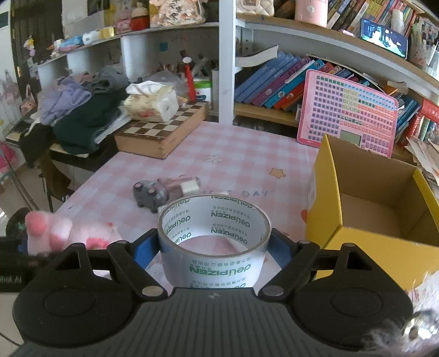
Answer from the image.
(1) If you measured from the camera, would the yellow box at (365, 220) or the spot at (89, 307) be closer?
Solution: the spot at (89, 307)
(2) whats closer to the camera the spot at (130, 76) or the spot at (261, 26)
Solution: the spot at (261, 26)
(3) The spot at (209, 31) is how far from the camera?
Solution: 67.7 centimeters
